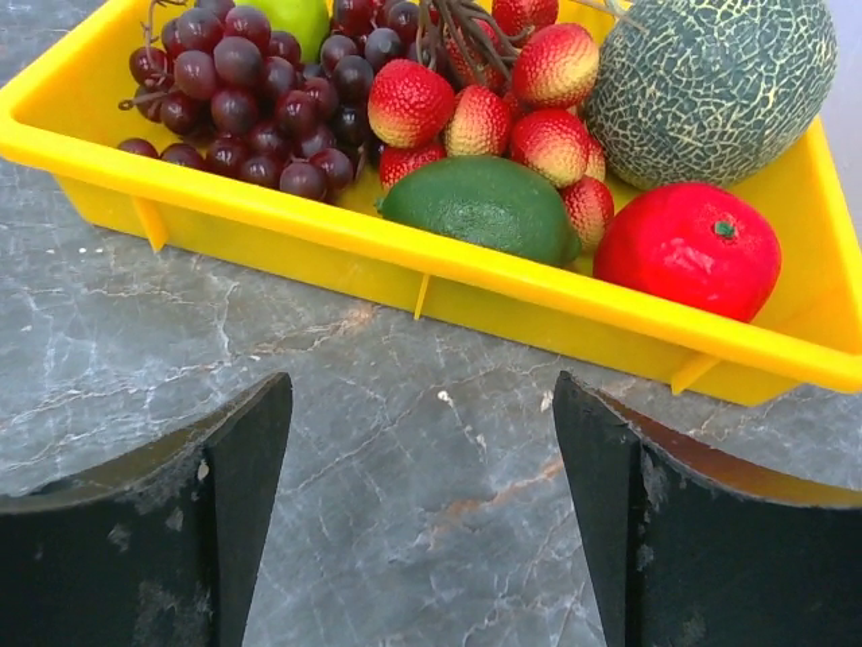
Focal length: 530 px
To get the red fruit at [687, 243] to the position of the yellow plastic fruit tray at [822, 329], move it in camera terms 7 cm right, 4 cm down and 1 cm forward.
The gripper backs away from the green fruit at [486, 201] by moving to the left.
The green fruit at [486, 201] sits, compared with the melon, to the left in the photo.
